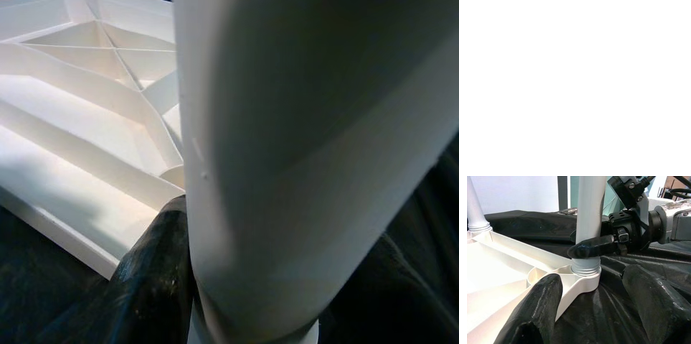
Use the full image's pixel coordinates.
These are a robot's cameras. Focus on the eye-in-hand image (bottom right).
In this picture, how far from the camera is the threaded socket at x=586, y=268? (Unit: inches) around 8.4 in
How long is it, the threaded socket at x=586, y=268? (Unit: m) around 0.045 m
